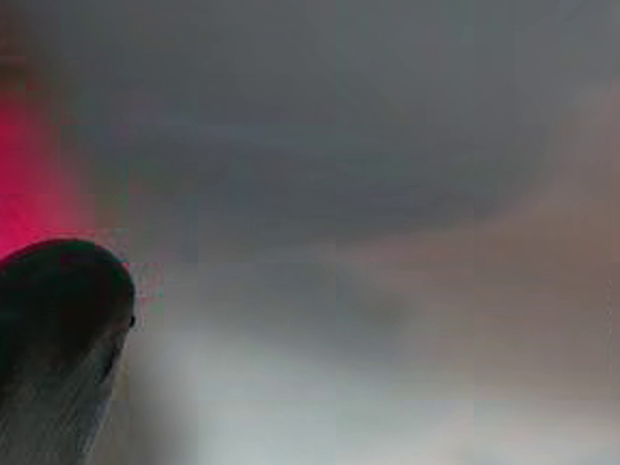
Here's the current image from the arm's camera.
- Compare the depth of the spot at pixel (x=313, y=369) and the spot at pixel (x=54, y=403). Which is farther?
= spot at pixel (x=313, y=369)
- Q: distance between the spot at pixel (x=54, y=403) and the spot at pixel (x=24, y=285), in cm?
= 1.1
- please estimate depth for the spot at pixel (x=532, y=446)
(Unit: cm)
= 21.2
